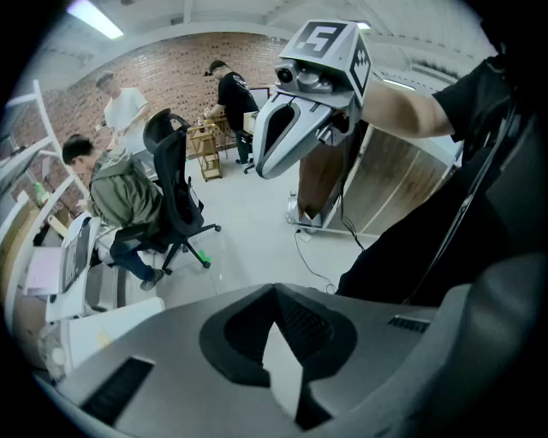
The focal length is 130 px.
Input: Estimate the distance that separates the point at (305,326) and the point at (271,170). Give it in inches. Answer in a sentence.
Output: The point at (305,326) and the point at (271,170) are 4.7 in apart.
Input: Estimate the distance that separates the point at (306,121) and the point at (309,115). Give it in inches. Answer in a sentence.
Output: The point at (306,121) and the point at (309,115) are 0.3 in apart.
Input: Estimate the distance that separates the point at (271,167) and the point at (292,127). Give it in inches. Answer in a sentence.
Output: The point at (271,167) and the point at (292,127) are 1.6 in apart.
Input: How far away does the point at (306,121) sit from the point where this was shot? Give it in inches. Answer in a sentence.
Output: The point at (306,121) lies at roughly 3.7 in from the camera.
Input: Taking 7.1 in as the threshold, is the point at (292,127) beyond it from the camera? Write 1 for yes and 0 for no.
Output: 0
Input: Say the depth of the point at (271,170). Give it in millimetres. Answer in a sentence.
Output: The range from the camera to the point at (271,170) is 109 mm.
